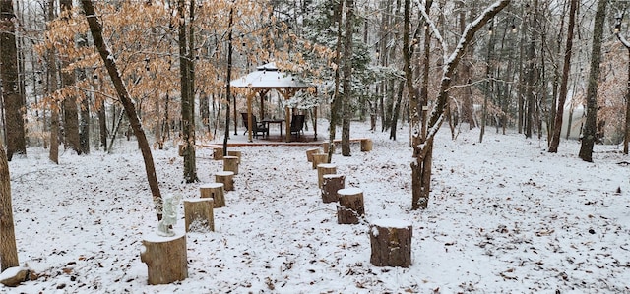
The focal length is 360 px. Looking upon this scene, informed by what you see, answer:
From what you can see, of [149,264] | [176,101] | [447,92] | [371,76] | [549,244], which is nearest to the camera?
[149,264]

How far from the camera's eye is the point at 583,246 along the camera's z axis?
14.6 ft

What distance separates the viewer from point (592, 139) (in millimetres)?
10758

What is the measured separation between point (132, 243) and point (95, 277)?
3.44ft

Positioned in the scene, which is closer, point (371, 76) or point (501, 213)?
point (501, 213)

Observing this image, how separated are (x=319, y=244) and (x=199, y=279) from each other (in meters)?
1.64

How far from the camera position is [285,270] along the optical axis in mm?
4117

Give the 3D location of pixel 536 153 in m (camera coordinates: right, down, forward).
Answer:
(7.66, 0.24, 12.37)

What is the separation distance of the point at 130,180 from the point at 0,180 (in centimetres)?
552

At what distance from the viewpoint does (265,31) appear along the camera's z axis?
26.9 feet

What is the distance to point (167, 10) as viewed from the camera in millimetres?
7238

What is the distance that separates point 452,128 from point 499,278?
540 inches

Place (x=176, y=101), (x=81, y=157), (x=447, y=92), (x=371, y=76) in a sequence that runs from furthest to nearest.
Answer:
1. (x=176, y=101)
2. (x=371, y=76)
3. (x=81, y=157)
4. (x=447, y=92)

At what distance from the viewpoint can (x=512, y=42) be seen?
26688 millimetres

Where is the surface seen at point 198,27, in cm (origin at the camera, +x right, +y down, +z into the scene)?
(-279, -287, 857)

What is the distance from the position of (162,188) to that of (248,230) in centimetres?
332

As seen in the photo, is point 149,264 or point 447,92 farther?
point 447,92

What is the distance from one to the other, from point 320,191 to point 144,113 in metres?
15.7

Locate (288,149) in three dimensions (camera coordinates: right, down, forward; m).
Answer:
(-1.02, 0.12, 14.00)

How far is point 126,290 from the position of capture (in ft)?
12.0

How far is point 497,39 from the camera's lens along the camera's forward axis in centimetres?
2809

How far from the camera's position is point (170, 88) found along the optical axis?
808cm

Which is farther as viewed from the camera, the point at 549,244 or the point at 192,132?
the point at 192,132
